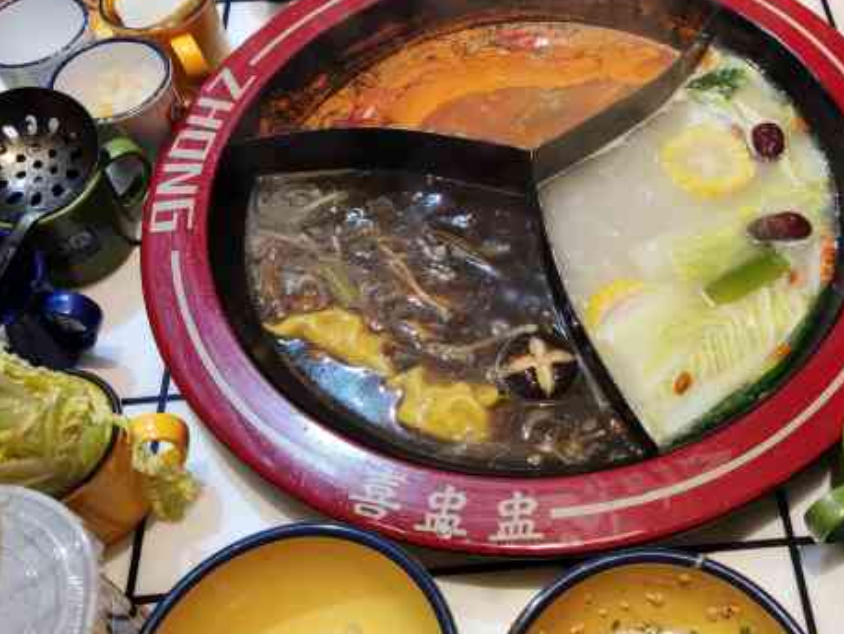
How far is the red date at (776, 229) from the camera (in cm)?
54.4
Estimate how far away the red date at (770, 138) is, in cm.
62.1
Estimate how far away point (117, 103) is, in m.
0.573
